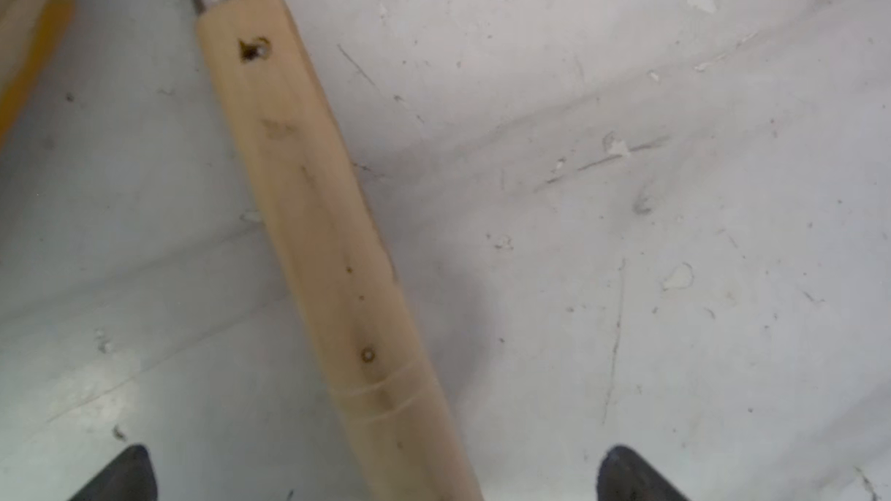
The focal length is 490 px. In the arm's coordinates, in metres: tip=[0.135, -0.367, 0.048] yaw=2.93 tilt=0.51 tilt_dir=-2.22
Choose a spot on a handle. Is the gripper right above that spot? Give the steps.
Handle: at (375, 364)
Spot straight below the gripper: (380, 458)
Offset right in the image ≈ -0.001 m
Offset up in the image ≈ 0.017 m
Image right, in the arm's axes = (cos(yaw), sin(yaw)) = (cos(2.93), sin(2.93)) = (-0.978, 0.210)
Image up, in the arm's axes = (-sin(yaw), cos(yaw)) = (-0.210, -0.978)
Move = offset right * image right + offset up * image up = -0.001 * (-0.978, 0.210) + 0.017 * (-0.210, -0.978) = (-0.003, -0.017) m
Target = tip + move = (0.135, -0.367) + (-0.003, -0.017) = (0.132, -0.384) m
Distance to move = sqrt((-0.003)^2 + (-0.017)^2) = 0.017 m
Lined up (within 0.02 m)? 0.017 < 0.02, so yes
